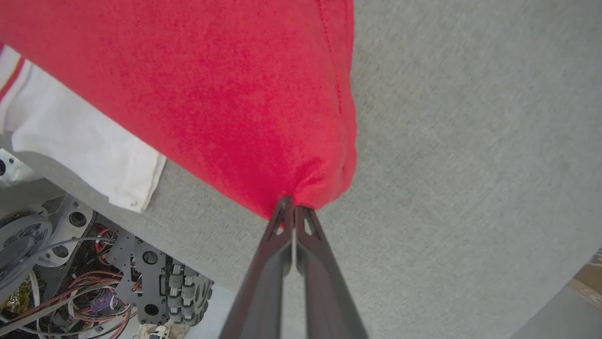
How far apart, point to point, are pixel [513, 295] and pixel [175, 220]? In inches, please. A rough figure will do. -> 12
Give the depth of pixel [561, 181] relative to the camera. In inches, please. A rough figure will do. -> 7
how far the garment at [255, 93] from pixel [561, 181]
In inches, please. A rough figure will do. -> 10
Compute the depth of the garment at [255, 93] in camera coordinates. In inches, please. A rough figure will do. -> 5
depth check: pixel [239, 103] beyond pixel [175, 220]? True or false? -> false
Need depth of pixel [226, 111] from the camera. In inches, please. A rough figure will do. -> 5
When you look at this photo, can you tell me which of the two, pixel [513, 295] or pixel [219, 85], is positioned farther away from the camera that took it? -> pixel [513, 295]
Estimate how far from the lens pixel [169, 122] is. In inches, please. A rough figure will do. -> 6
